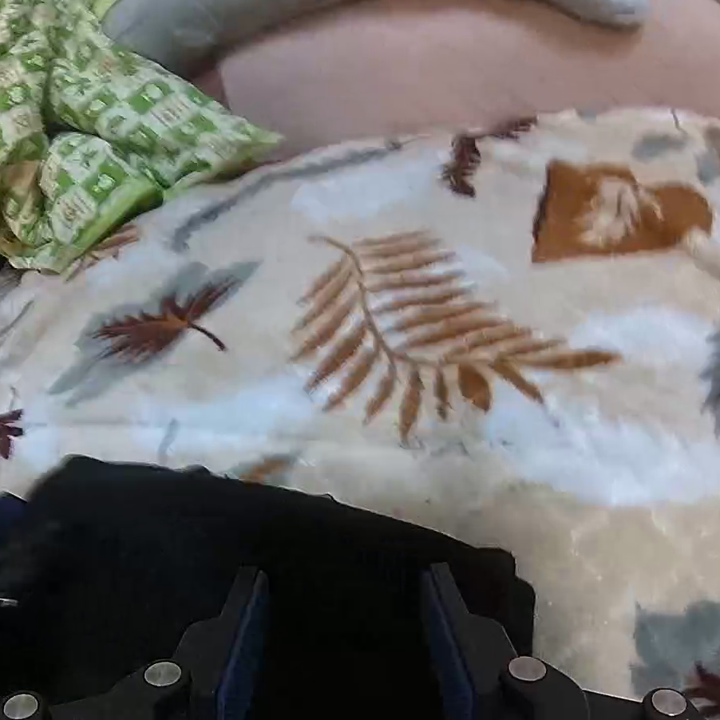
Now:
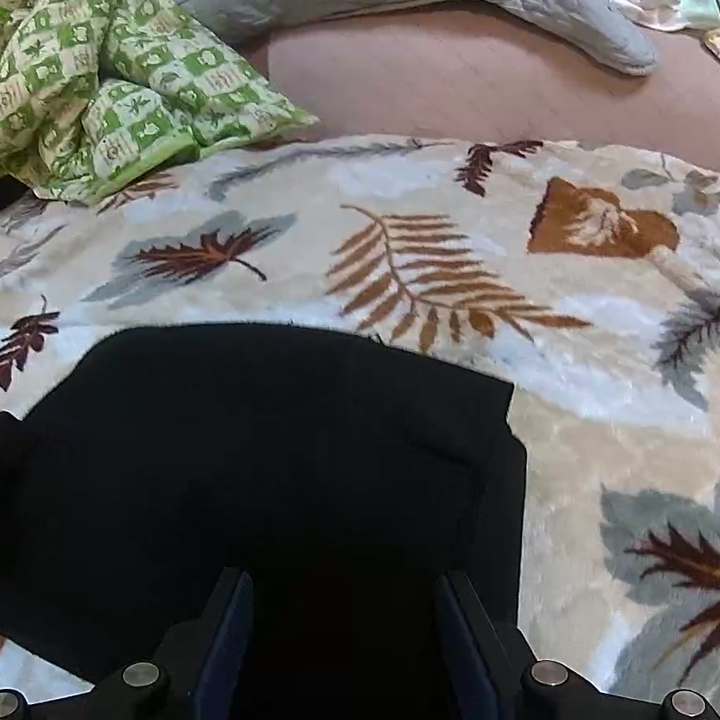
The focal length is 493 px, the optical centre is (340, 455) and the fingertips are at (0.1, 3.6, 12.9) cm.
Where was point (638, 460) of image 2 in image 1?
[686, 558]
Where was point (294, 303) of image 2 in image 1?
[255, 381]
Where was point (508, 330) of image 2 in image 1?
[509, 392]
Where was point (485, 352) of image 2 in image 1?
[479, 433]
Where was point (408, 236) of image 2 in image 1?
[384, 267]
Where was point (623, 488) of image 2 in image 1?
[667, 606]
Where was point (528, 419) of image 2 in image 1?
[536, 530]
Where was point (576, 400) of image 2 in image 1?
[605, 482]
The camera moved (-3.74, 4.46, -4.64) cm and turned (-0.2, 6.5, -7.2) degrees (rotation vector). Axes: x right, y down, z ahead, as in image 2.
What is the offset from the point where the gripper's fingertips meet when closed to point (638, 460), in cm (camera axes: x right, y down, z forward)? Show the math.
Same point in image 1: (686, 558)
Lens distortion: too large to triangulate
Estimated depth: about 18.8 cm
Right of the camera: about 13.1 cm
Down from the camera: about 0.2 cm
Offset = (right, down, depth) - fingertips = (13.1, 0.2, 18.8) - (0.1, 3.6, 12.9) = (13.0, -3.4, 5.9) cm
Between the fingers? no
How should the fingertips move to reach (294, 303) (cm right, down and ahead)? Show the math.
Same point in image 1: (255, 381)
Lens distortion: small
With the camera's turn undone = (255, 381) rotated by (0.2, -6.5, 7.2) degrees = (207, 363)
Parallax in x = 207 - 294 = -87 px
Pixels from centre = 207 - 340 = -133 px
Depth = (focal length * move right - pixels from centre * move ahead) / parallax = (493 * (-3.74) - (-133) * (-4.64)) / (-87) = (-1843.82 - 617.12) / (-87) = -2460.94 / (-87) = 28.3 cm
Right of the camera: about -2.7 cm
Down from the camera: about -9.0 cm
Offset = (right, down, depth) - fingertips = (-2.7, -9.0, 28.3) - (0.1, 3.6, 12.9) = (-2.8, -12.6, 15.4) cm
Between the fingers? no
